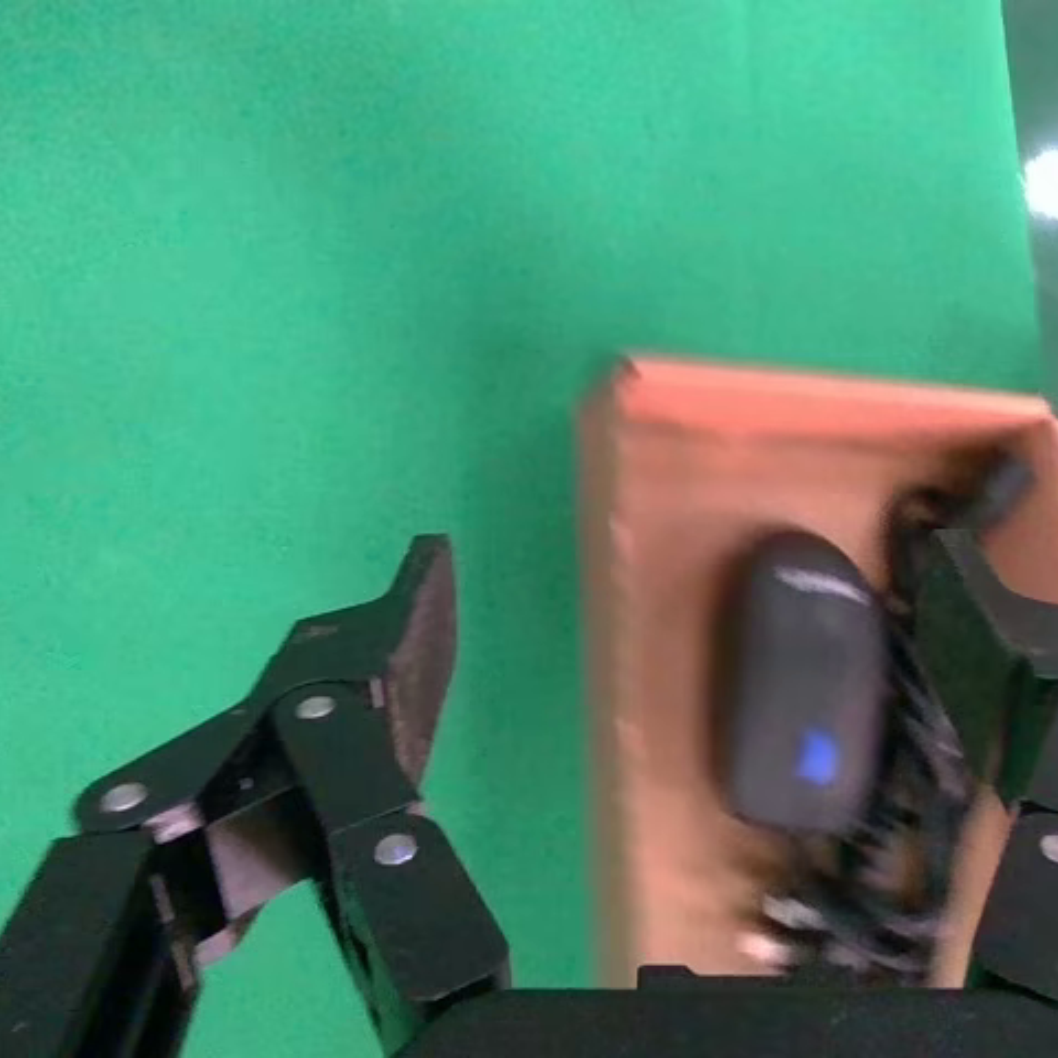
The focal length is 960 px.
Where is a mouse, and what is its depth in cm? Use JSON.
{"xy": [801, 633], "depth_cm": 32.2}
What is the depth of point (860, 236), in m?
0.427
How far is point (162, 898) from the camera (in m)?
0.091
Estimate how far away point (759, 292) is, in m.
0.400
